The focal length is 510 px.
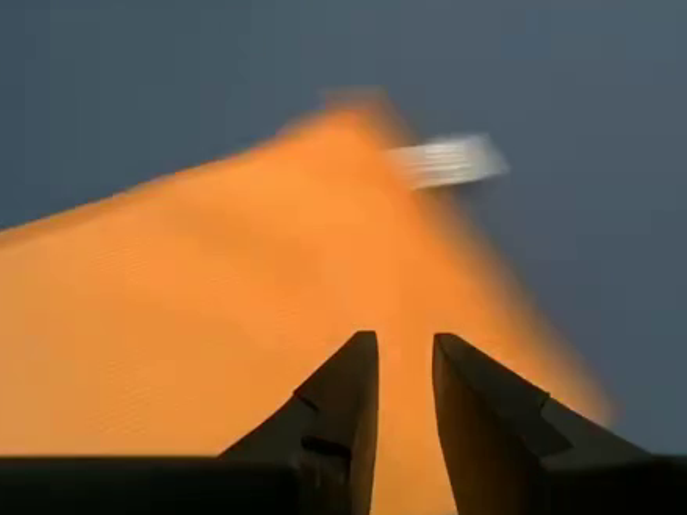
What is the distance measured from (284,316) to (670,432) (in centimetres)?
14.2

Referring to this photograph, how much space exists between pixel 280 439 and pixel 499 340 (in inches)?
5.58

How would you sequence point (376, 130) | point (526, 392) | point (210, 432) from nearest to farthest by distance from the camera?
point (526, 392) → point (210, 432) → point (376, 130)

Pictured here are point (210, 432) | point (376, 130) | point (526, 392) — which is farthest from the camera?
point (376, 130)

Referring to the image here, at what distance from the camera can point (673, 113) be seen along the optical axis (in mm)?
240

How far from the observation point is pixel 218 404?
0.570ft

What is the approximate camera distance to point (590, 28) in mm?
267

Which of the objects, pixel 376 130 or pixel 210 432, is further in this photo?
pixel 376 130

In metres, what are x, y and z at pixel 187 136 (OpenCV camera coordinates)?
(-0.071, -0.054, 0.232)

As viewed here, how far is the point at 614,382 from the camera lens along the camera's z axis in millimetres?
180

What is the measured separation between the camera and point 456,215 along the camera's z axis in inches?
8.32

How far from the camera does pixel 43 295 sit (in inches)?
7.64

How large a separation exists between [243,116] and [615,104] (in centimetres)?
17.8

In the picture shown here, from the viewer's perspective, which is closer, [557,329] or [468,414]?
[468,414]

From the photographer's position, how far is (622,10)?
0.904 ft

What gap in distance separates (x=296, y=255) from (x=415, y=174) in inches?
2.53

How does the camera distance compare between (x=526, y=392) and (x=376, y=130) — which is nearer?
(x=526, y=392)

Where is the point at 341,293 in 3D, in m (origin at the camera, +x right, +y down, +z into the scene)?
(-0.001, 0.014, 0.190)

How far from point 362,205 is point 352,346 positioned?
12.2 centimetres

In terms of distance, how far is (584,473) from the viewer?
0.051 m

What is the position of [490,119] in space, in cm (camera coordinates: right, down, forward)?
(6.8, -6.4, 23.6)

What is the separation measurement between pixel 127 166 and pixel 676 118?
0.256 metres

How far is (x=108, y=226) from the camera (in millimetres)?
206
